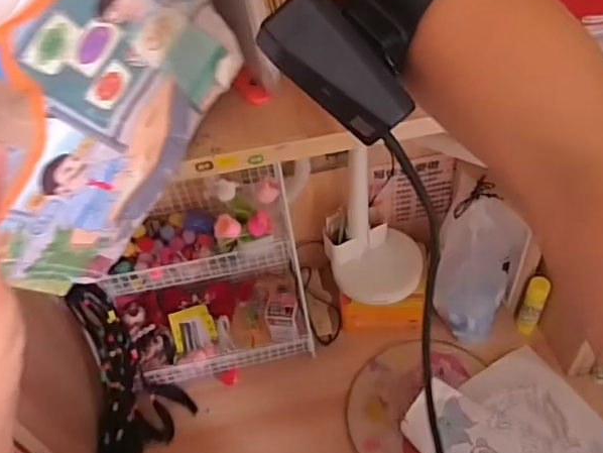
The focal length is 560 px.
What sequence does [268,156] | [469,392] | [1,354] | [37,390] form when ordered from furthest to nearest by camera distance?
[469,392] → [37,390] → [268,156] → [1,354]

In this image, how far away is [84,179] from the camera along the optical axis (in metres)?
0.310

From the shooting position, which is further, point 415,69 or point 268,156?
point 268,156

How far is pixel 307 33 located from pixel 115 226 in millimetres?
190

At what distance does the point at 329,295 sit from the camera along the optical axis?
94.0 cm

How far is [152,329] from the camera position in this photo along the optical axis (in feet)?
2.932

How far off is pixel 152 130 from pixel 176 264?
1.450ft

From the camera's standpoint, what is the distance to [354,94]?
0.775ft

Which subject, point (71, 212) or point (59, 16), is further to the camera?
point (71, 212)

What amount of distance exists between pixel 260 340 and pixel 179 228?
22.4cm

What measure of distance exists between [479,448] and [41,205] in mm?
660

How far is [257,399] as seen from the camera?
85.0 centimetres

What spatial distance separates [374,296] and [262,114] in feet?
1.621

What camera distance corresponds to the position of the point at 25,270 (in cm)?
31.0

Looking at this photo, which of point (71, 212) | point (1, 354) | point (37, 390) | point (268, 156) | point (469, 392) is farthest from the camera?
point (469, 392)

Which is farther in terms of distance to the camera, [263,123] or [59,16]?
[263,123]

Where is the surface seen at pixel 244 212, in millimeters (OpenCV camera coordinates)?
(-76, -20, 771)

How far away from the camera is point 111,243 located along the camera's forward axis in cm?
36.5

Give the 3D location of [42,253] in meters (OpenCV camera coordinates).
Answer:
(-0.139, 0.014, 0.316)

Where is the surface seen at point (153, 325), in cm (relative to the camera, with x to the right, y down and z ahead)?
(-22.7, 15.2, 89.6)

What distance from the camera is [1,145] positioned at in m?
0.248

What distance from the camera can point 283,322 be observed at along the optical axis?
2.755 ft

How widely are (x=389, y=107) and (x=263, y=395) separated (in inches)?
27.32
